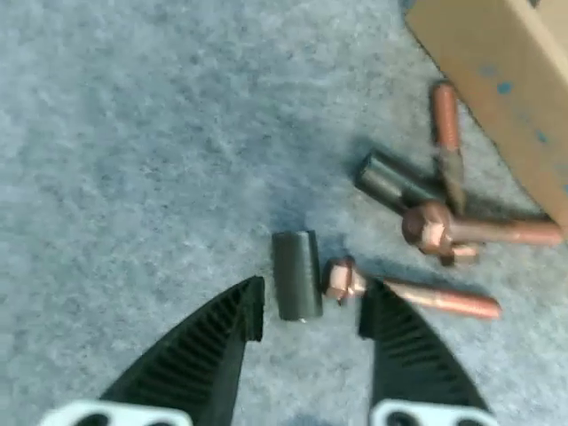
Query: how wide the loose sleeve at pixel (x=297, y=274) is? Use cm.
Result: About 1.8 cm across.
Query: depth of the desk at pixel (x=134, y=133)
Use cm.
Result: Close to 16.3 cm.
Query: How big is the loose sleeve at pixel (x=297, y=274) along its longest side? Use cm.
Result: That's around 3.4 cm.
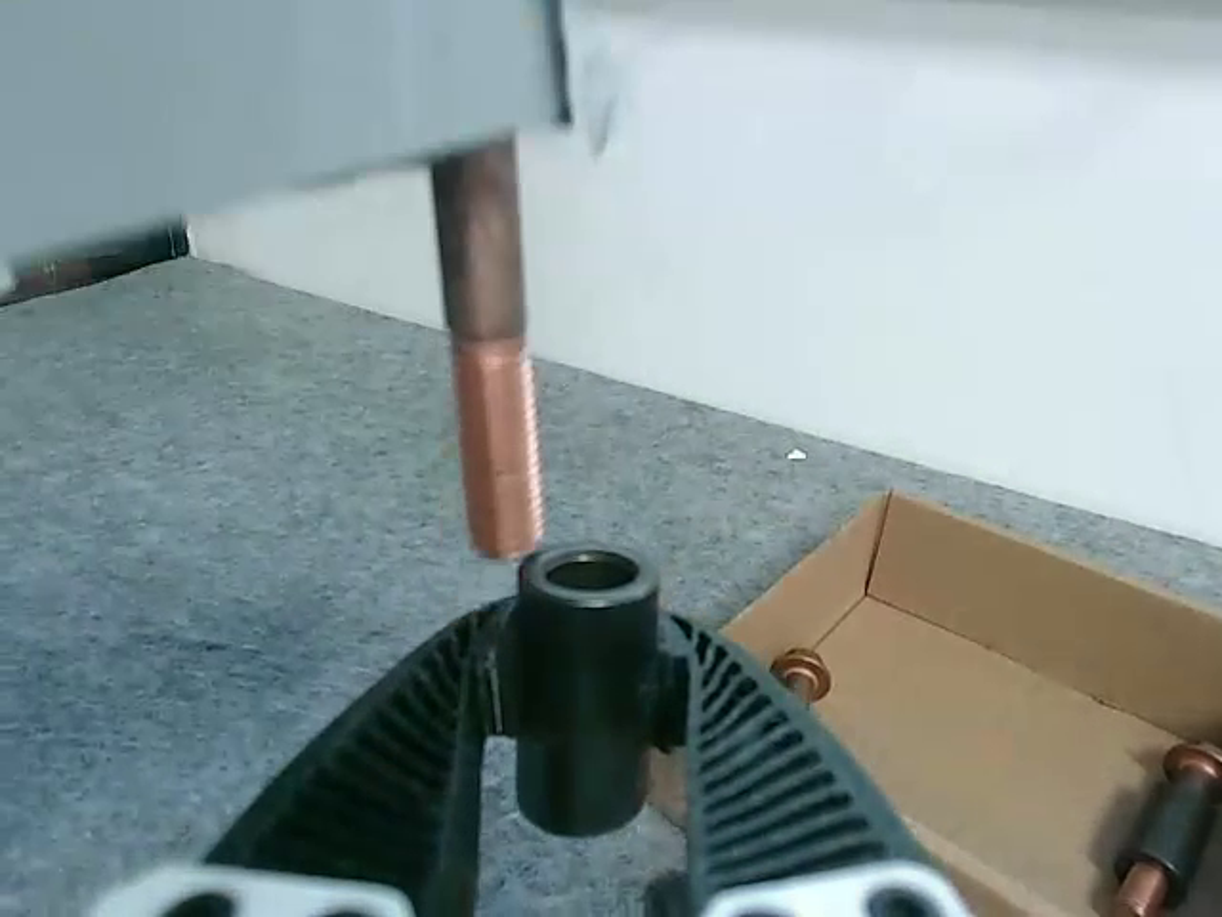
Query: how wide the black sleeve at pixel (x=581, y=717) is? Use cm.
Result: About 2.2 cm across.
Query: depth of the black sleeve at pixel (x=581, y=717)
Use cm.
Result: Close to 11.1 cm.
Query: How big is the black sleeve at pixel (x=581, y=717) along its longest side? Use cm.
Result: That's around 3.9 cm.
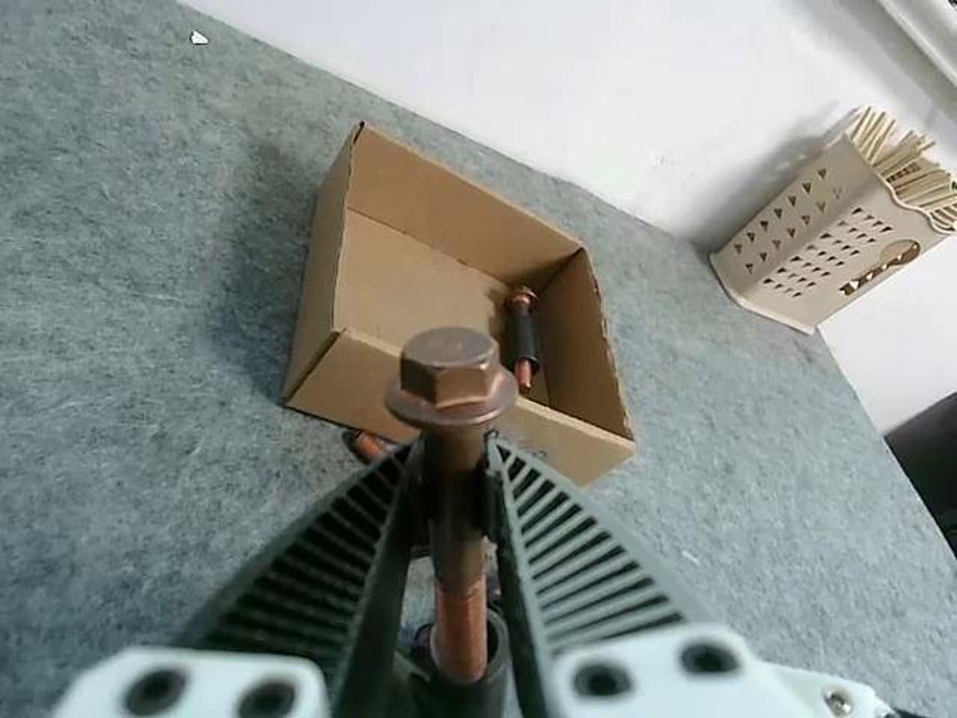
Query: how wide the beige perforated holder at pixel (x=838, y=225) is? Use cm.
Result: About 15.5 cm across.
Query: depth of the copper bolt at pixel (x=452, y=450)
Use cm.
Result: Close to 11.7 cm.
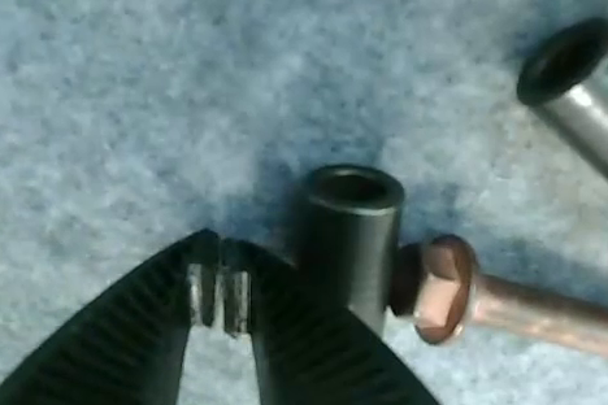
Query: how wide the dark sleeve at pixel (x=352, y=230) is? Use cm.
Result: About 1.7 cm across.
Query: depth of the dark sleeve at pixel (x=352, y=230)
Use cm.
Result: Close to 9.8 cm.
